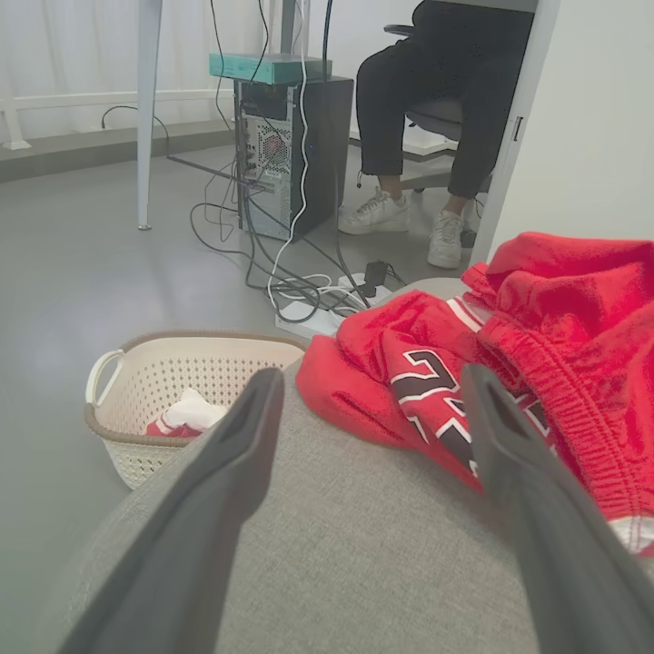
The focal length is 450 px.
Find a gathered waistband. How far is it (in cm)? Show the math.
Position in the image: (579, 437)
Endpoints: (500, 314), (639, 514)
Size in the image = sqrt((639 - 500)^2 + (514 - 314)^2) = 244 px
True size ≈ 9.6 cm
Distance from the camera = focal length * true size / size in the image = 450 * 9.6 / 244 = 17.7 cm
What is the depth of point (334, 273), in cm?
131.3
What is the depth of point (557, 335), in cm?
18.3
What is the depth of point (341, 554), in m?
0.210
